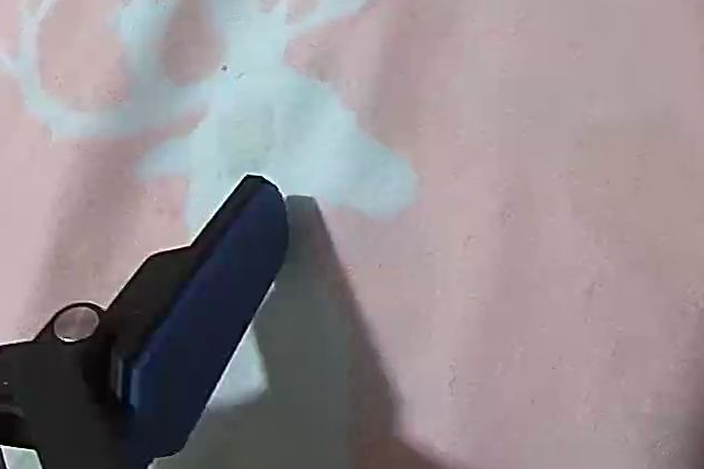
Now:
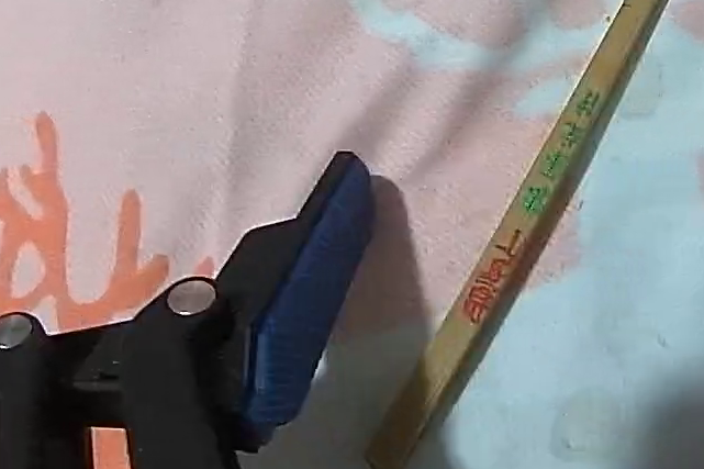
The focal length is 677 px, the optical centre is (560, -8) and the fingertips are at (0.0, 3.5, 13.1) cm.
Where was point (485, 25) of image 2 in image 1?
[101, 94]
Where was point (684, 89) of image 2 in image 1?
[296, 135]
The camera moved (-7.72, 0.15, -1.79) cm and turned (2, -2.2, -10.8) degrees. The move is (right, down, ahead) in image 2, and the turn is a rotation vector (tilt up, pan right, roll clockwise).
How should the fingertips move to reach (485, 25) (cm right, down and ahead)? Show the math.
In image 1: (101, 94)
Lens distortion: too large to triangulate
Depth ≈ 14.1 cm
Right of the camera = (x - centre x) · depth / focal length = (485 - 560) · 14.1 / 677 = -1.6 cm
Down from the camera = (y - centre y) · depth / focal length = (25 - (-8)) · 14.1 / 677 = 0.7 cm
Offset = (right, down, depth) - fingertips = (-1.6, 0.7, 14.1) - (0.0, 3.5, 13.1) = (-1.6, -2.8, 1.0) cm
Would the fingertips close on that exact spot? no
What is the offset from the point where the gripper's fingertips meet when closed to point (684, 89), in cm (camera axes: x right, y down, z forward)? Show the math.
In image 1: (296, 135)
Lens distortion: large, but it mostly cancels out here
Without the rotation = (296, 135) rotated by (-2, 2.2, 10.8) degrees = (300, 108)
Parallax in x = 300 - 684 = -384 px
Pixels from centre = 300 - 560 = -260 px
Depth = (focal length · move right - pixels from centre · move ahead) / parallax = (677 · (-7.72) - (-260) · (-1.79)) / (-384) = (-5226.44 - 465.4) / (-384) = -5691.84 / (-384) = 14.8 cm
Right of the camera = (x - centre x) · depth / focal length = (684 - 560) · 14.8 / 677 = 2.7 cm
Down from the camera = (y - centre y) · depth / focal length = (89 - (-8)) · 14.8 / 677 = 2.1 cm
Offset = (right, down, depth) - fingertips = (2.7, 2.1, 14.8) - (0.0, 3.5, 13.1) = (2.7, -1.4, 1.7) cm
Would the fingertips close on that exact spot? no
